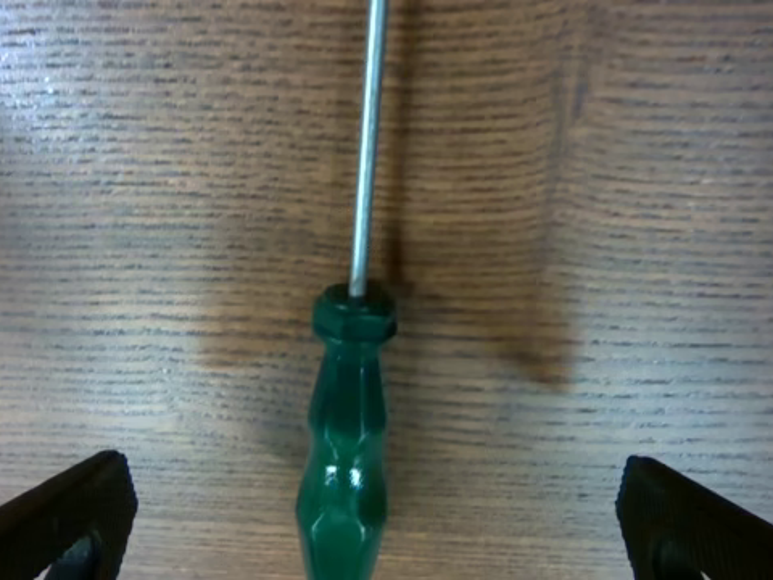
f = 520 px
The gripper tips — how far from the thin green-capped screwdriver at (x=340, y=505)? Approximately 1.4 cm.
